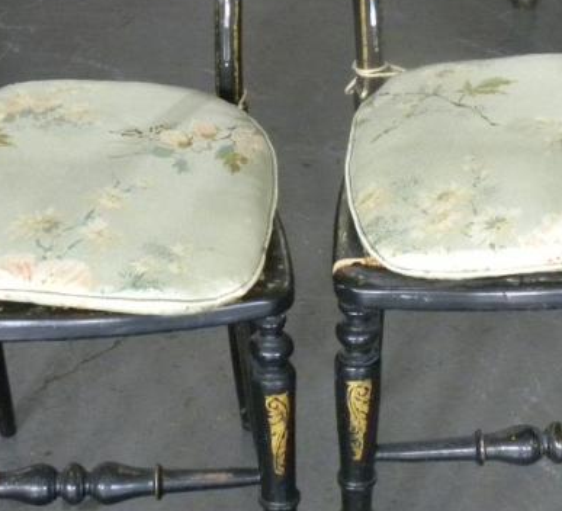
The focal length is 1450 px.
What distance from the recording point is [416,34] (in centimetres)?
287

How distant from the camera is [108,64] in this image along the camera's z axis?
2771 mm

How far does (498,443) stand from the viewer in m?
1.43

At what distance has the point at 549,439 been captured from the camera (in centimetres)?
142

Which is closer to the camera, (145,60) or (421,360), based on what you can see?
(421,360)

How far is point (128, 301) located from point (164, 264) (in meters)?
0.05

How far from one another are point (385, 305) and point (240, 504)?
1.77 ft

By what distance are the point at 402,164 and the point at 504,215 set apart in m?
0.13

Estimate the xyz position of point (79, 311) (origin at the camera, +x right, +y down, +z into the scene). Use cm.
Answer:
(-17, 5, 126)

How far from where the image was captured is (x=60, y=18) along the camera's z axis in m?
2.97

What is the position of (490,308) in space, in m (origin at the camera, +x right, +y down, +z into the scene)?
(0.19, 0.05, 1.29)

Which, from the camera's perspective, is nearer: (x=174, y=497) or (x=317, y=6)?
(x=174, y=497)

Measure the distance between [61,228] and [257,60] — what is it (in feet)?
5.04

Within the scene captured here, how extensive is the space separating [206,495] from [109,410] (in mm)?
210

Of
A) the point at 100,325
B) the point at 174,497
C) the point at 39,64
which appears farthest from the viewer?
the point at 39,64

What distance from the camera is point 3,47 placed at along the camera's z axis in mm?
2850

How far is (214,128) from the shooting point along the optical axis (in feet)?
4.79

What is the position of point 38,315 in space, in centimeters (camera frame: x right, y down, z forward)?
(-21, 5, 126)

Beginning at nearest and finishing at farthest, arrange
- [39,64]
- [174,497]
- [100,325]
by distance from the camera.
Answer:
1. [100,325]
2. [174,497]
3. [39,64]

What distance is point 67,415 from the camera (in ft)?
6.19

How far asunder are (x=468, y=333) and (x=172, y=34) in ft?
3.72

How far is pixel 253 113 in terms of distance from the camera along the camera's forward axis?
257cm

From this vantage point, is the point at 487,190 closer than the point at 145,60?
Yes
